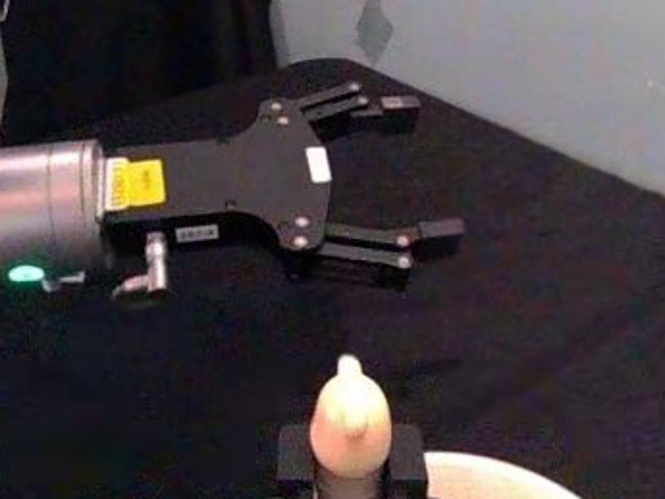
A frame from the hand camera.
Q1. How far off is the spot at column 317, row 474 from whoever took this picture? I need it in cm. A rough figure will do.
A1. ~15 cm

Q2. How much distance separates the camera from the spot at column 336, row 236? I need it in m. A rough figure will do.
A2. ~0.31 m

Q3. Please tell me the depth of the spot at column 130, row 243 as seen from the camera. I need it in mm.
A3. ~320 mm

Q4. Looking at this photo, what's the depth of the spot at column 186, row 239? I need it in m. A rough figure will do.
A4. ~0.32 m

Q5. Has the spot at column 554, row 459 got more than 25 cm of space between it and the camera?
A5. yes

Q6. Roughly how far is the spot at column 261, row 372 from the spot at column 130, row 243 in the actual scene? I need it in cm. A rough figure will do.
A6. ~13 cm

